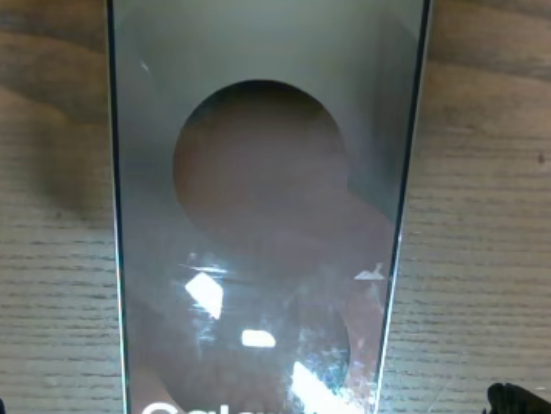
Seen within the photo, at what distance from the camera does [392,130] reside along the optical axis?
13.0cm

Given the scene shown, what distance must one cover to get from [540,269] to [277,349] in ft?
0.276

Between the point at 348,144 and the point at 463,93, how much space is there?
37 millimetres

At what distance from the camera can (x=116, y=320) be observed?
0.150 meters

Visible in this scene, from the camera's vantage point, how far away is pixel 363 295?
14.2 cm

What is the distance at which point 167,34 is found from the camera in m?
0.121

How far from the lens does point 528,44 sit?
137mm

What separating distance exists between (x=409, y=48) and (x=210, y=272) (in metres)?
0.077

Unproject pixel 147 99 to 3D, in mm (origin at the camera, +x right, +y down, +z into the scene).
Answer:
(-32, -26, 124)

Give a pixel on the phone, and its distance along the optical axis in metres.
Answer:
[264,220], 0.134 metres

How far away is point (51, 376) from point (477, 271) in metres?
0.137

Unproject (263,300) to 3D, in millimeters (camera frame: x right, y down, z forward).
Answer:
(-4, 26, 140)

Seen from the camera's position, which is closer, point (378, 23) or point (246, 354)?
point (378, 23)

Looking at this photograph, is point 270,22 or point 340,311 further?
point 340,311

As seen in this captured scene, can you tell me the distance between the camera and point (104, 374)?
15.4 centimetres

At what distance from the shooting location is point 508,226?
15.1 centimetres

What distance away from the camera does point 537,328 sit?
16.0 centimetres
